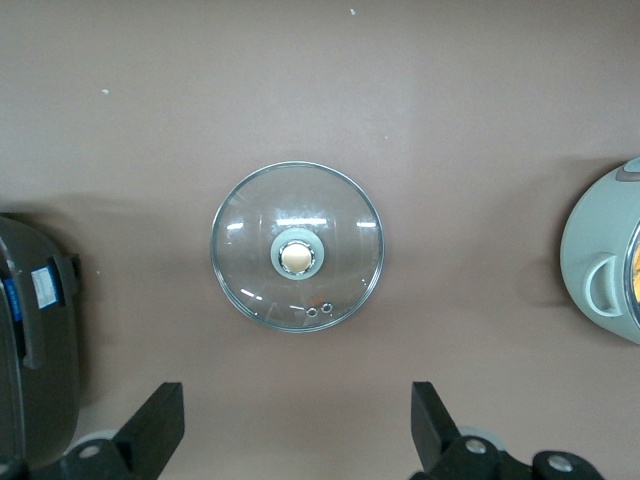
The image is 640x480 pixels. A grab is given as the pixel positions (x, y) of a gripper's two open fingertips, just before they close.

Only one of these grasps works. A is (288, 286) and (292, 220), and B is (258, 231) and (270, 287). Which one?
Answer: A

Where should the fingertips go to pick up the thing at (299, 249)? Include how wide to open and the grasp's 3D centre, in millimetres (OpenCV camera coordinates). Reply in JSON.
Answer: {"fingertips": [[292, 225], [304, 281]], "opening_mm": 77, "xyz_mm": [-33, 12, 513]}

